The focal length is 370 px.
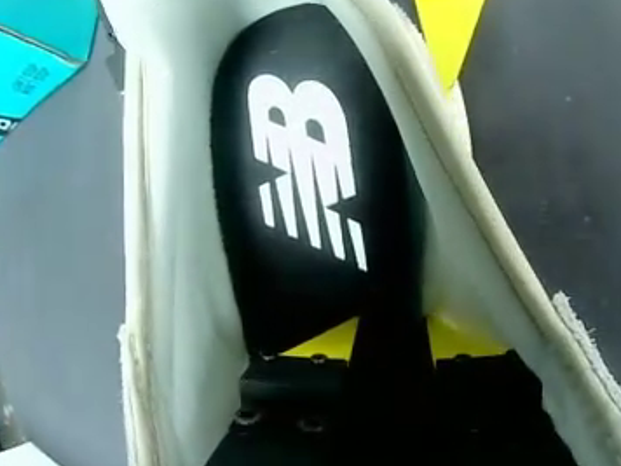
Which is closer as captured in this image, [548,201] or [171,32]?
[171,32]

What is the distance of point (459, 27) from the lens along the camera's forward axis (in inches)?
2.87

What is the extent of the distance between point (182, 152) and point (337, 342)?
6.7 centimetres

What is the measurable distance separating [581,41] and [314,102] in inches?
4.49

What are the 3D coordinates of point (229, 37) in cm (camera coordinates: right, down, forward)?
(-2.8, -5.9, 10.2)

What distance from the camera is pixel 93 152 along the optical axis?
208 mm

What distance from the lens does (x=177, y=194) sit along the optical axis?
0.313 ft

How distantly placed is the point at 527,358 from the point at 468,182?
0.046 meters

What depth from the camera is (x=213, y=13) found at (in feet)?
0.287

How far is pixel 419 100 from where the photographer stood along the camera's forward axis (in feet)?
0.221

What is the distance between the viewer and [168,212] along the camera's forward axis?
3.60 inches

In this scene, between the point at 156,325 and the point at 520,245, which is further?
the point at 520,245

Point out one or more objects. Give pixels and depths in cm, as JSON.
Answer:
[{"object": "black insole", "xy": [299, 175], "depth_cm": 10.9}]

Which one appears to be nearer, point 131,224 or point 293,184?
point 131,224

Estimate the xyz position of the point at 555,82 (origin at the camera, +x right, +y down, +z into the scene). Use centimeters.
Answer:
(9.3, -5.7, 11.0)

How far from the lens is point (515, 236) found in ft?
0.392

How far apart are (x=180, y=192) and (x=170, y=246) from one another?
0.015 meters

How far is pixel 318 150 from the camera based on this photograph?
106mm
